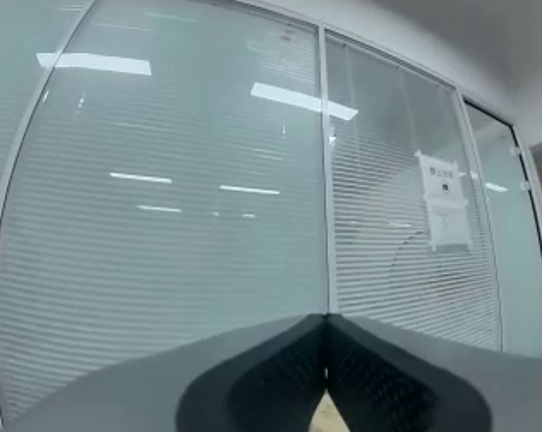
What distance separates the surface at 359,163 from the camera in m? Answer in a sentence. The surface at 359,163 has a depth from the camera of 1.017 metres.
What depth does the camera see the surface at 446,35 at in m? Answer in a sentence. Measured from the camera, the surface at 446,35 is 1.576 metres away.
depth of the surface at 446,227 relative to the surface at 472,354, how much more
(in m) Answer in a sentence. With the surface at 472,354 set to zero depth, the surface at 446,227 sits at 1.026 metres.
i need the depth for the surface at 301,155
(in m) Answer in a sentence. The camera's distance to the surface at 301,155 comes out to 0.955 metres.
